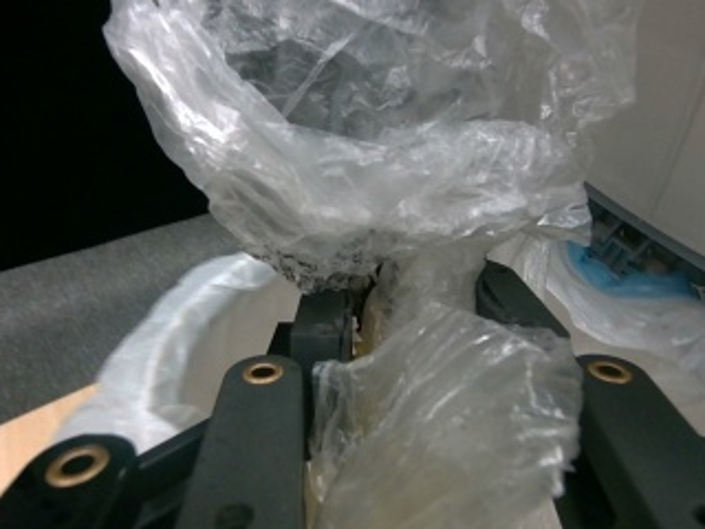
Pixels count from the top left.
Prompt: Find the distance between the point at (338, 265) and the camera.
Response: 0.097 m

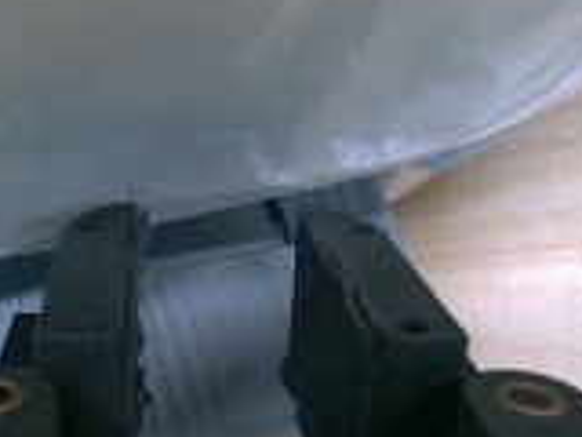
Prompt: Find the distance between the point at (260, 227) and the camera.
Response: 0.113 m

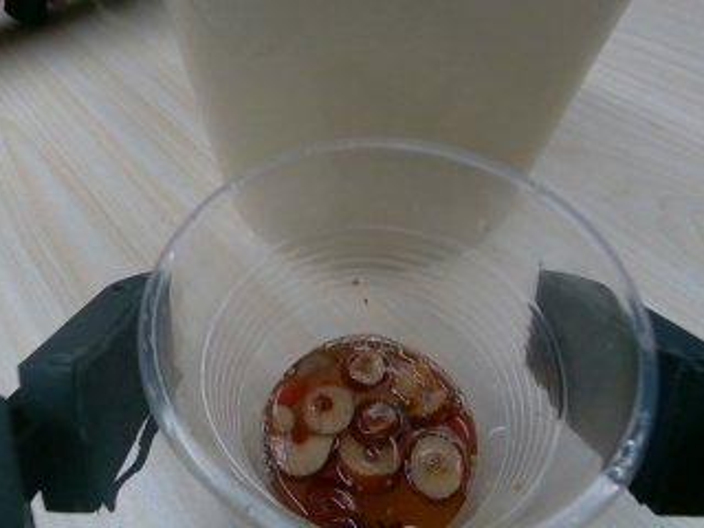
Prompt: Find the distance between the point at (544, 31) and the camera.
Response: 0.122 m

